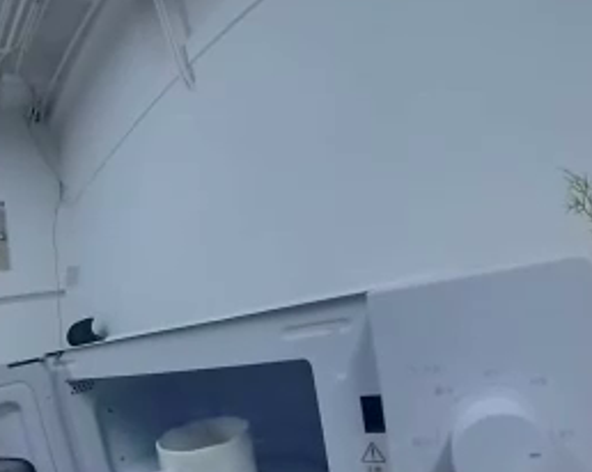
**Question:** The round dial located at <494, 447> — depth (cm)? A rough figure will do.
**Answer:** 11

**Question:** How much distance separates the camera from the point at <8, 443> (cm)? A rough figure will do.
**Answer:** 23

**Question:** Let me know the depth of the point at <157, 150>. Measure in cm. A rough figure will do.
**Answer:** 169

